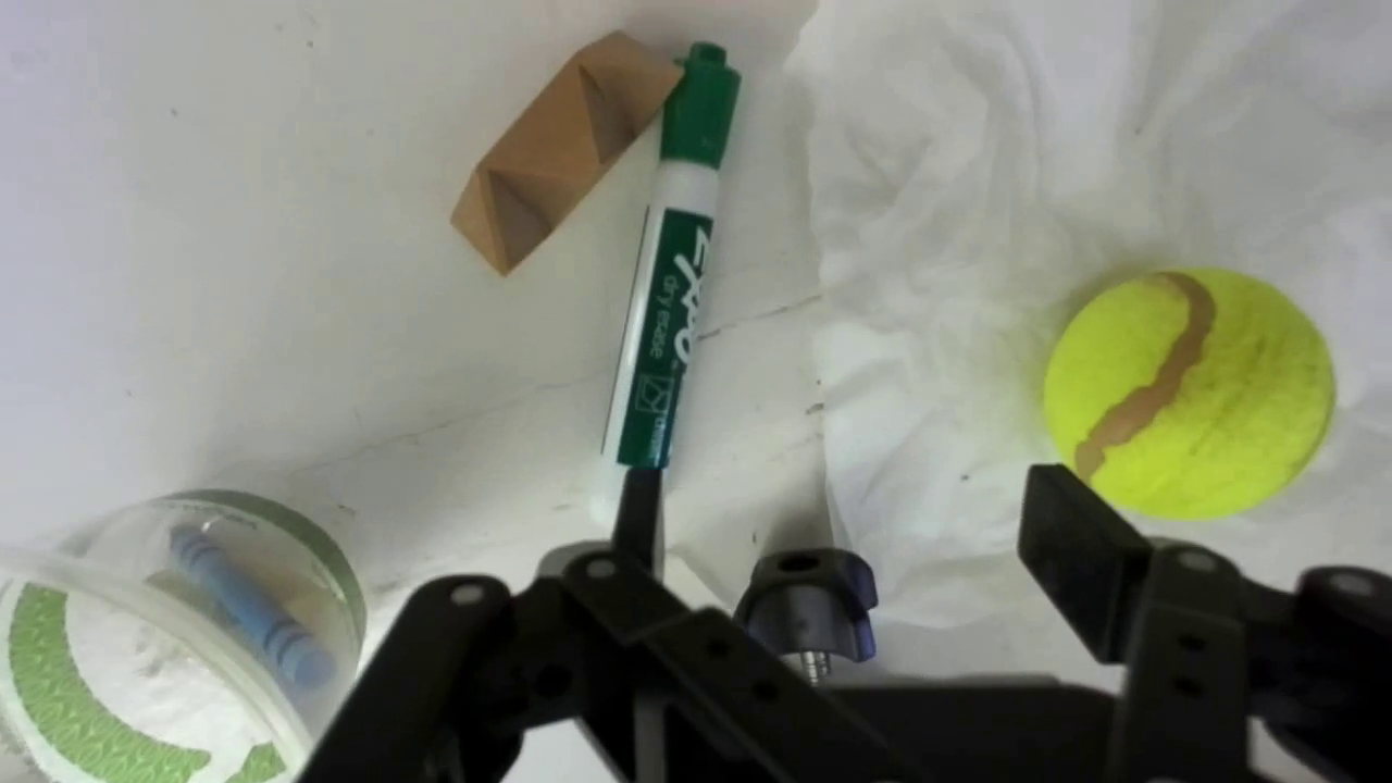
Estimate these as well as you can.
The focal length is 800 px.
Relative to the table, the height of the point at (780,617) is 1.3 inches.
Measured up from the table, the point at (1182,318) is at 1.7 inches.
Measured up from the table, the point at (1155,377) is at 1.8 inches.
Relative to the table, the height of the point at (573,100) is 0.8 inches.
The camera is 8.2 inches above the table.
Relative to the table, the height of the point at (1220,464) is 2.1 inches.
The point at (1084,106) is 0.6 inches above the table.
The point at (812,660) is 1.6 inches above the table.
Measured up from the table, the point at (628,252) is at 0.0 inches.
